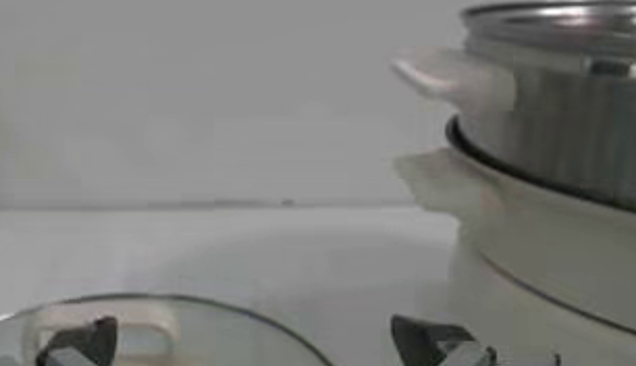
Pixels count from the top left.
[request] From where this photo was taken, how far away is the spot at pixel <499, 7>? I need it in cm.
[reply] Depth: 47.0 cm.
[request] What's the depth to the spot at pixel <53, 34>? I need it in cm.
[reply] I'd say 63.4 cm.
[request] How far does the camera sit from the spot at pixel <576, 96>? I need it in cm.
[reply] Somewhere near 31.3 cm.
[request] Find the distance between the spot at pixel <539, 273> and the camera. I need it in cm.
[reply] I'd say 34.9 cm.
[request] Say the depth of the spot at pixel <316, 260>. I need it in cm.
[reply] Somewhere near 59.8 cm.
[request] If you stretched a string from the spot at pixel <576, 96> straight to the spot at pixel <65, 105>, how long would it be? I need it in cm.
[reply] I get 50.3 cm.
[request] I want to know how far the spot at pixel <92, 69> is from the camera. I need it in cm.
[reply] Estimated at 65.1 cm.
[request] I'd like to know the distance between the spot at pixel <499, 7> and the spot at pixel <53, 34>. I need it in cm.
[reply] My estimate is 41.1 cm.
